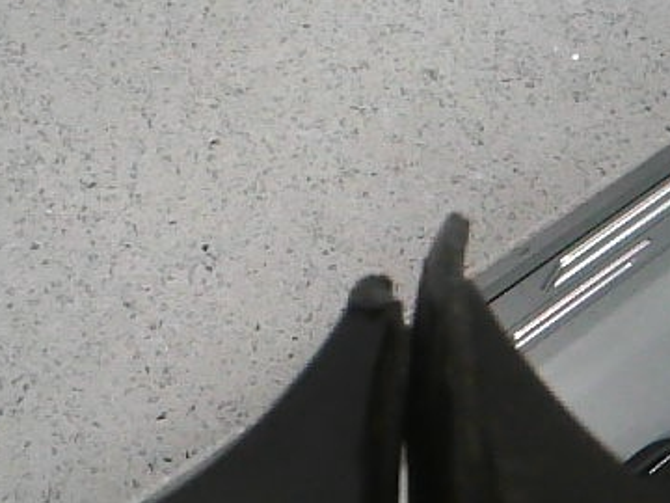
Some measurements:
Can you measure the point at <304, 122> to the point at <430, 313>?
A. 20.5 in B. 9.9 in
B
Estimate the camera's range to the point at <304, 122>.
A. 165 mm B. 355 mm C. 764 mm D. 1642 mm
B
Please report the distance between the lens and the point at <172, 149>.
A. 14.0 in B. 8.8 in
A
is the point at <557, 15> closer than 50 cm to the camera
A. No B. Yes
B
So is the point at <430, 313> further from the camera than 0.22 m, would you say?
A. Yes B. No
B
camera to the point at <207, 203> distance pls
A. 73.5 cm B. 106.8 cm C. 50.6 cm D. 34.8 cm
D
